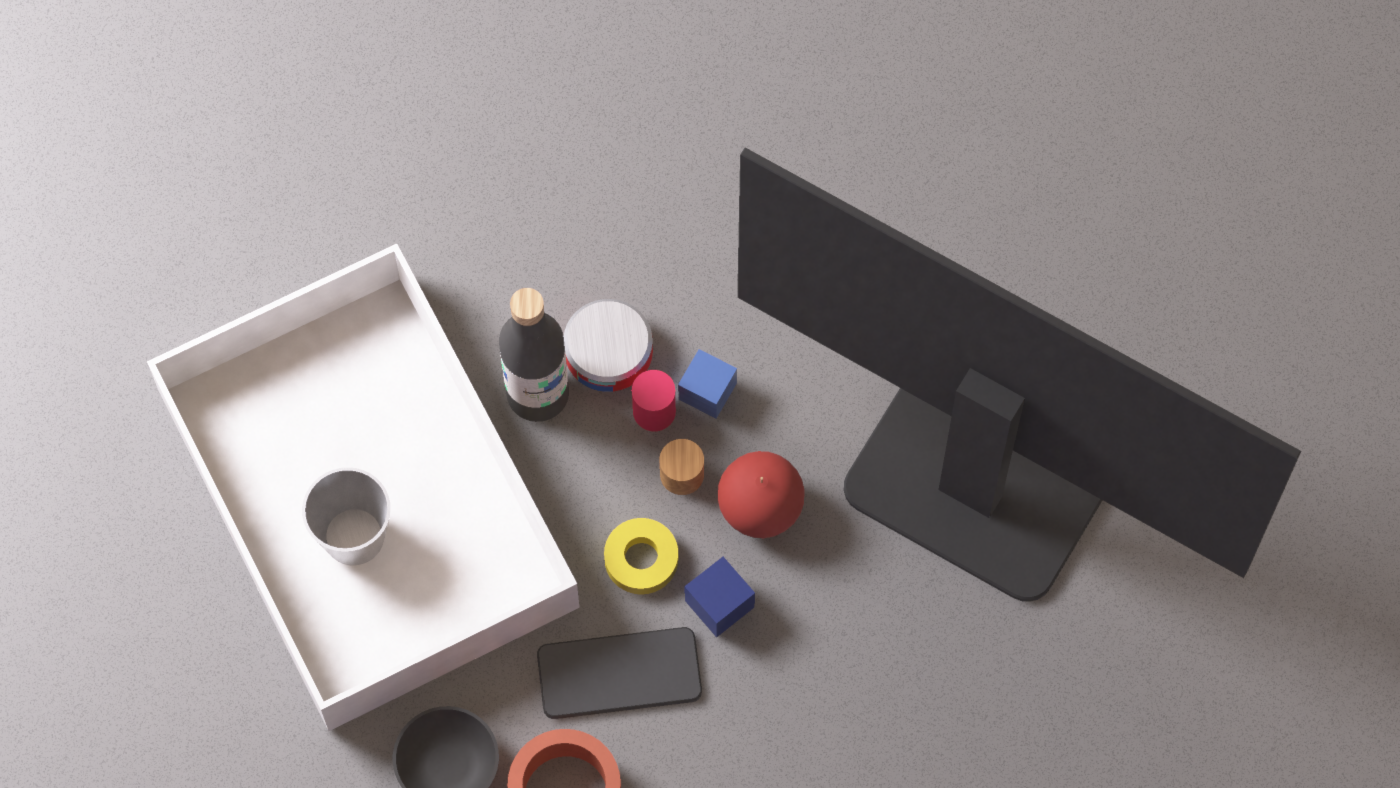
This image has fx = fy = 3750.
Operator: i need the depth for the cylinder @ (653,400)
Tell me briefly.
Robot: Looks like 3.52 m.
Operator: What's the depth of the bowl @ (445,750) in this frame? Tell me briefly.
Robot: 3.46 m, roughly.
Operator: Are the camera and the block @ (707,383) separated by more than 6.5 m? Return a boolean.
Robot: False
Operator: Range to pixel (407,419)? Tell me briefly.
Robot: 3.58 m or so.
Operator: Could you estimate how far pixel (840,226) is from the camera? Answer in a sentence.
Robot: Its depth is about 3.18 m.
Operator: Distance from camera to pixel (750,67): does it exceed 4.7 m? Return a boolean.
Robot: False
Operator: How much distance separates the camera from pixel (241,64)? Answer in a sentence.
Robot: The camera is 3.71 m from pixel (241,64).
